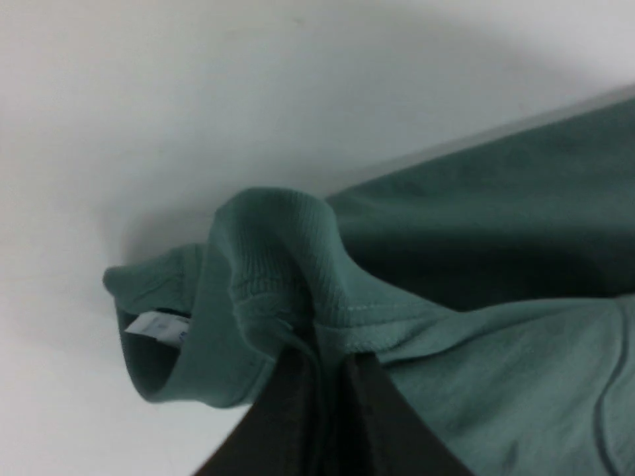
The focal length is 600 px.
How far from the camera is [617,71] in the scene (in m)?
0.22

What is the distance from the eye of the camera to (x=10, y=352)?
0.21 meters

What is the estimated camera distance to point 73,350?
212mm

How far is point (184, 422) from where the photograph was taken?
0.23 m

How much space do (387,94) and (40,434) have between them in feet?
0.58

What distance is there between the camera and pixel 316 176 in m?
0.21

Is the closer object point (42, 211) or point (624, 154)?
point (42, 211)

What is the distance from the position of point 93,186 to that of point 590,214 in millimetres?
174

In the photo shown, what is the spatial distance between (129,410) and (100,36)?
0.13m

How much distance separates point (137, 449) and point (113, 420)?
0.052ft

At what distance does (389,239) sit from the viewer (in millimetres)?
205

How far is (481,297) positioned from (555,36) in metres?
0.10

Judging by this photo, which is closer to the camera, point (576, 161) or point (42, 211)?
point (42, 211)

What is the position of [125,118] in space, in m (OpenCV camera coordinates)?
(-0.062, -0.039, 0.194)

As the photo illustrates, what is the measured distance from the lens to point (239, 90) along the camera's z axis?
19.8 centimetres

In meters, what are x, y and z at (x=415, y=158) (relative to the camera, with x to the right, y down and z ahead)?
(0.035, -0.029, 0.215)

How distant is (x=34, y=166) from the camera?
19.3 centimetres

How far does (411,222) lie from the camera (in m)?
0.21

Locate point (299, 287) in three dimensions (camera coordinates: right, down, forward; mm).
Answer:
(-3, 10, 118)

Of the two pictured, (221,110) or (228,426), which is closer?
(221,110)

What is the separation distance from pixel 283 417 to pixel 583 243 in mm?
168
